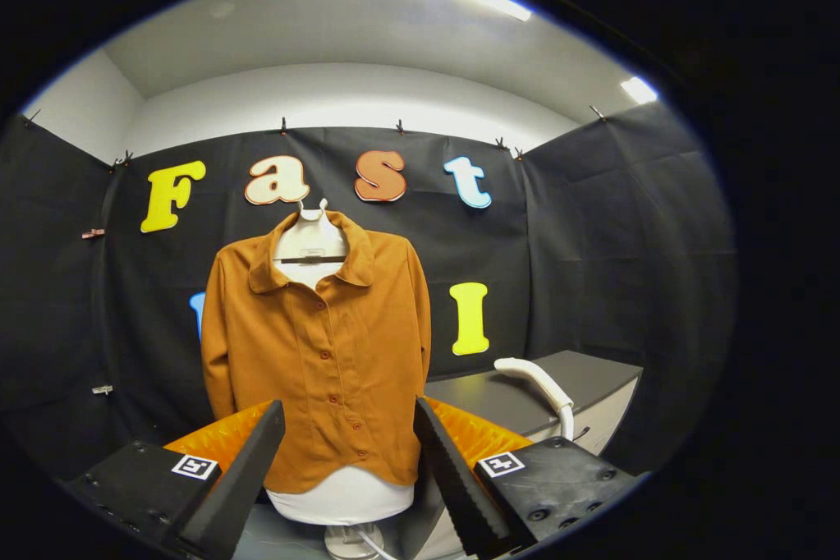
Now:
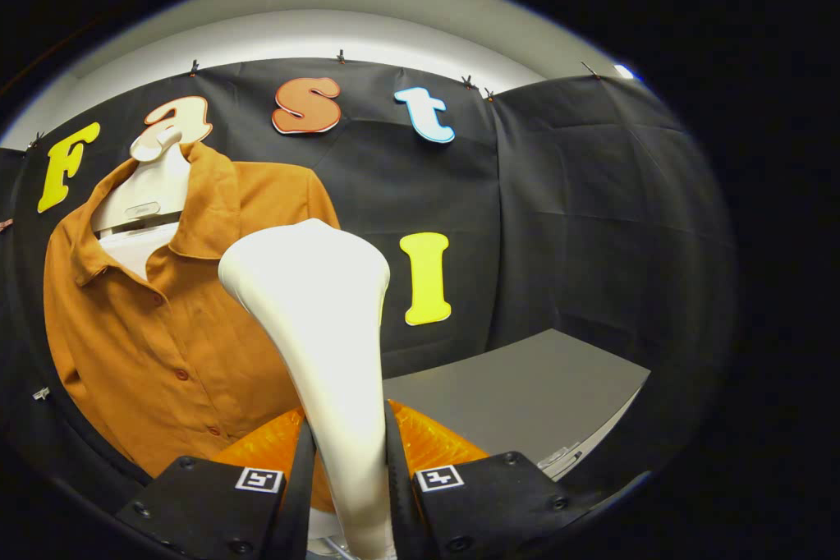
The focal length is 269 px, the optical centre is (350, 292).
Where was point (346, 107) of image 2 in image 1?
[409, 179]
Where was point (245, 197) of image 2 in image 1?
[376, 253]
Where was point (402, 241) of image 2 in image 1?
[451, 289]
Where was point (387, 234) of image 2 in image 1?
[441, 283]
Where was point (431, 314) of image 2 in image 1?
[473, 347]
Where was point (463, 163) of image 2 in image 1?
[499, 224]
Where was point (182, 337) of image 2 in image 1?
[332, 330]
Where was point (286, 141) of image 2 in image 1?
[366, 207]
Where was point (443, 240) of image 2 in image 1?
[484, 288]
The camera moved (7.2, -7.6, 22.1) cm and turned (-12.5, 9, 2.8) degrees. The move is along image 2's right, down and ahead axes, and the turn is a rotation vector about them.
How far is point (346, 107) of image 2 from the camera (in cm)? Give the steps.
Same point in image 1: (409, 179)
Lens distortion: too large to triangulate
Depth by eye: about 63.3 cm
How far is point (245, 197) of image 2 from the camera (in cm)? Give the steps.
Same point in image 1: (376, 253)
Lens distortion: too large to triangulate
Depth by eye: about 24.7 cm
